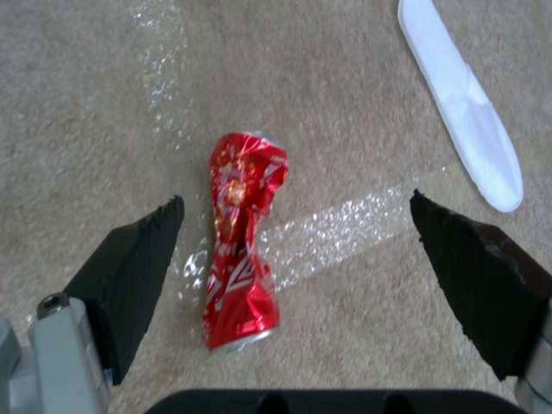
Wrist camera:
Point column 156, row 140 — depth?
22.9 cm.
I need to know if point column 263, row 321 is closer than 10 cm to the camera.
No.
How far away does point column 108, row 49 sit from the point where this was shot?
22.4 cm.
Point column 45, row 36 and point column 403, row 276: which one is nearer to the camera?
Point column 45, row 36.
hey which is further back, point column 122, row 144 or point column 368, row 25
Point column 368, row 25.
